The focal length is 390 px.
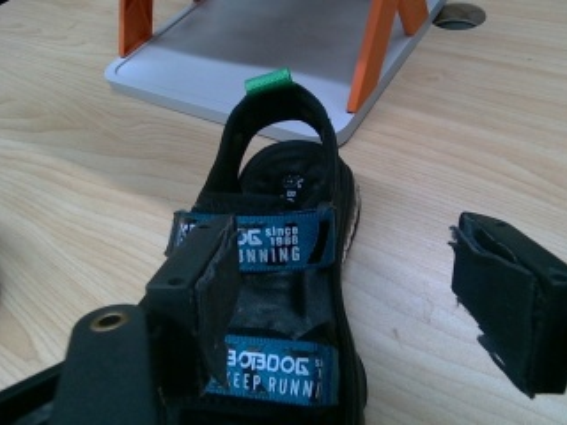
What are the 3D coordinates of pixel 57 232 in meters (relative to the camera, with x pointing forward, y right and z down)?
(0.264, -0.147, 0.013)

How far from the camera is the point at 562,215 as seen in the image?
0.659ft

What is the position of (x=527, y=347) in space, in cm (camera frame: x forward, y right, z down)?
(7.0, 4.7, 2.6)

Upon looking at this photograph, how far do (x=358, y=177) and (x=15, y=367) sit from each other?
0.710 ft

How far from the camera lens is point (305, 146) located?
8.68 inches

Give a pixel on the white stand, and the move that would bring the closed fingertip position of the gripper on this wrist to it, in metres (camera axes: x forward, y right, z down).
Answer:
[233, 54], offset (0.233, -0.062, -0.146)

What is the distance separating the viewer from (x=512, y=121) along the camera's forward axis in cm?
24.8

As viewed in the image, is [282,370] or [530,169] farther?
[530,169]

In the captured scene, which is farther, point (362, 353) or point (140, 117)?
point (140, 117)

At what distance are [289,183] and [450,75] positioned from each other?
17.6cm

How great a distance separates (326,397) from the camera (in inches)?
4.93

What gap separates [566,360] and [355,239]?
0.151 metres

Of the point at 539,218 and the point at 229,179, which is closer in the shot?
the point at 229,179

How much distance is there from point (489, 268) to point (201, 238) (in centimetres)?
6.5

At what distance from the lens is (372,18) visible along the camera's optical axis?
0.783 feet

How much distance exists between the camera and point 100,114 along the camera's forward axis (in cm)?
34.0

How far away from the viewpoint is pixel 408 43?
0.304 m

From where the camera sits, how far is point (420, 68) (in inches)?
11.84
